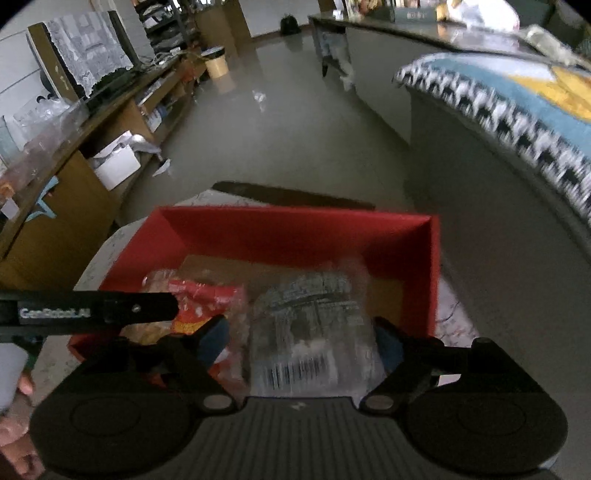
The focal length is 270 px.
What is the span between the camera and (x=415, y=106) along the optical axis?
0.207m

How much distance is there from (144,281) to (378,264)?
9.07 inches

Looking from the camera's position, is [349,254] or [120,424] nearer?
[120,424]

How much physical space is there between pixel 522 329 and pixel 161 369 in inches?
8.03

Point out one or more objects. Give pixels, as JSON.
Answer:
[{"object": "clear packet", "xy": [314, 340]}]

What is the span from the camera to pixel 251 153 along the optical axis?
96.3 centimetres

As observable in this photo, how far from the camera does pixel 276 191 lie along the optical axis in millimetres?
392

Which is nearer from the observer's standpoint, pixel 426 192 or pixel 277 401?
pixel 277 401

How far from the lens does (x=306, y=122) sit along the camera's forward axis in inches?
40.30

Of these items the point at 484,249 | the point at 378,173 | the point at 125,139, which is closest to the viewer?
the point at 484,249

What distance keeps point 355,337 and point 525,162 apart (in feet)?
0.423

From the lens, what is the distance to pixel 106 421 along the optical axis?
0.041m

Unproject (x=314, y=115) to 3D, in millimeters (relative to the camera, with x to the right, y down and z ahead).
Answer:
(72, -595, 1049)

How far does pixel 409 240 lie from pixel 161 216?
0.258 metres

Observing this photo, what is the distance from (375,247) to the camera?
0.216m

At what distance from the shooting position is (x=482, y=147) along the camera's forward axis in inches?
5.35

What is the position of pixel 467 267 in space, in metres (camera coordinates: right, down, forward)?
(0.139, 0.009, 0.196)

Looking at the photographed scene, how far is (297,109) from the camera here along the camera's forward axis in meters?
1.125
